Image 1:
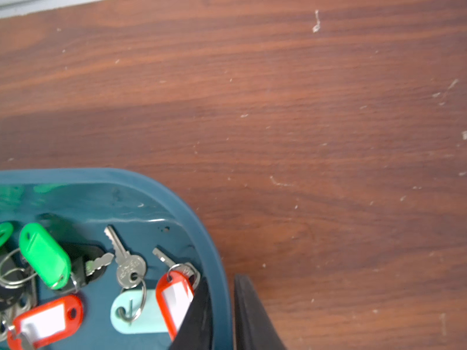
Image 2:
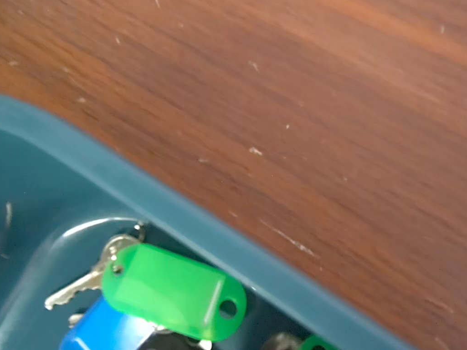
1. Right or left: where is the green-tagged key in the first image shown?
left
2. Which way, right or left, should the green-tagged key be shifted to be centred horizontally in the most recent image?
right
